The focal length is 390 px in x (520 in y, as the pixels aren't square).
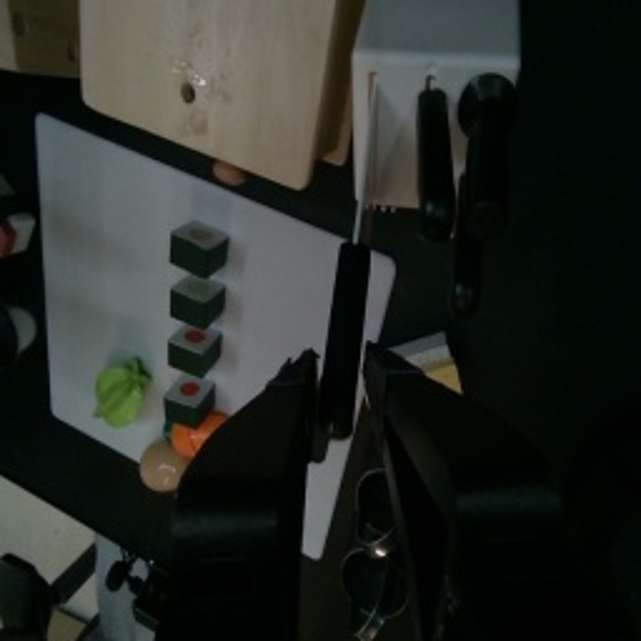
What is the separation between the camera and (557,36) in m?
0.254

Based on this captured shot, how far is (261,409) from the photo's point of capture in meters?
0.100

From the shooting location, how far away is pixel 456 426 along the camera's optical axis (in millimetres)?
84

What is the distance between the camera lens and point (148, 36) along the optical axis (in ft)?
0.694

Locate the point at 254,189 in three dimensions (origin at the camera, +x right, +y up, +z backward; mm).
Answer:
(-57, 86, -337)

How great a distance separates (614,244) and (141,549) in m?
0.581

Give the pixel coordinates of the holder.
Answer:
[436,41]

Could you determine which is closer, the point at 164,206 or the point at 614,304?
the point at 614,304

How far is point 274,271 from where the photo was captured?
1.150 feet

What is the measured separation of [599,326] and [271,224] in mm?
265

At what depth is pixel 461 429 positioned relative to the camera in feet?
0.274

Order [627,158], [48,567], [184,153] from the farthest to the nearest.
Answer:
[48,567] → [184,153] → [627,158]

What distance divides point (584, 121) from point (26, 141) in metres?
0.487

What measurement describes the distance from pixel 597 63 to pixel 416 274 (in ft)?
0.509

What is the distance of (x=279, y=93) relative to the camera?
20.4 cm

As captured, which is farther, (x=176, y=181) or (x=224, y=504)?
(x=176, y=181)

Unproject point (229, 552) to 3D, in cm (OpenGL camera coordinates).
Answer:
(-1.7, -3.1, -7.1)

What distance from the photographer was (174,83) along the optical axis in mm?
216
